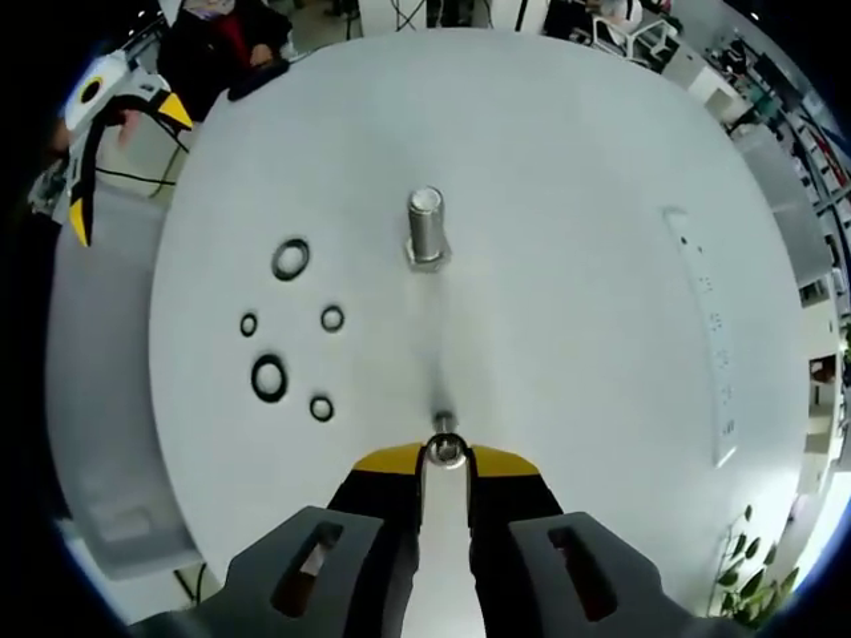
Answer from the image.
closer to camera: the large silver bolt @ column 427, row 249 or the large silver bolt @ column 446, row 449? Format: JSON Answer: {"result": "large silver bolt @ column 446, row 449"}
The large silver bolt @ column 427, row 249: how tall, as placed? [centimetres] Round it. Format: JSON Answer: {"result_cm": 7}
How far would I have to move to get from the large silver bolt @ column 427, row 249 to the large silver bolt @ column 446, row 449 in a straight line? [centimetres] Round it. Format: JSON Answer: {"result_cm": 11}
